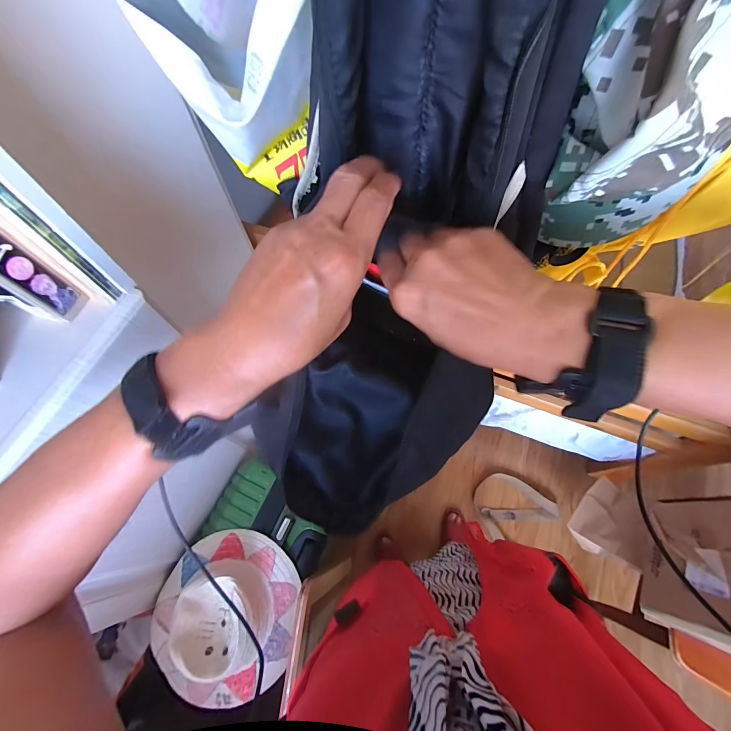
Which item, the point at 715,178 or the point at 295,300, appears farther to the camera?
the point at 715,178

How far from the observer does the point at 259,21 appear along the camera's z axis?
21.6 cm

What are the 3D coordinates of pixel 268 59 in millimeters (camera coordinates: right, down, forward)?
(-63, -199, 218)

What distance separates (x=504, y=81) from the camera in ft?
0.58

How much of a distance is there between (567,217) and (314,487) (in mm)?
292

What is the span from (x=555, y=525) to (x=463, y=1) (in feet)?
4.78

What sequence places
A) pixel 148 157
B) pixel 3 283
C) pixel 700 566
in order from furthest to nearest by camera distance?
pixel 700 566 > pixel 148 157 > pixel 3 283

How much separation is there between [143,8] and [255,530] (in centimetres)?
73.5

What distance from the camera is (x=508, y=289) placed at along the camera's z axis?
0.19 meters

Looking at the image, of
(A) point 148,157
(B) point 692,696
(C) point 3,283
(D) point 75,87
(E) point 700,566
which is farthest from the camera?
(B) point 692,696

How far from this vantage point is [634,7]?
0.15 meters

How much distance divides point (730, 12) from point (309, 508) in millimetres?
357

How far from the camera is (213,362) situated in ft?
0.60

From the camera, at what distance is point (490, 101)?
0.608 feet

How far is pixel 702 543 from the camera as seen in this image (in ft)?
2.33

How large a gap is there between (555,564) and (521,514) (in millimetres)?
896

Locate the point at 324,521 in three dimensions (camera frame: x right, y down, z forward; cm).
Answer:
(-3.5, 13.2, 28.5)

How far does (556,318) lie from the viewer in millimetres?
176

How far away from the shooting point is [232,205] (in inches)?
26.07

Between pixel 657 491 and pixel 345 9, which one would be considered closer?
pixel 345 9

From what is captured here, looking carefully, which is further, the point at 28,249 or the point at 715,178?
the point at 28,249

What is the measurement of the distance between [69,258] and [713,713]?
1.88 metres

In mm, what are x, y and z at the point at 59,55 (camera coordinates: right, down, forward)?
(-330, -333, 361)
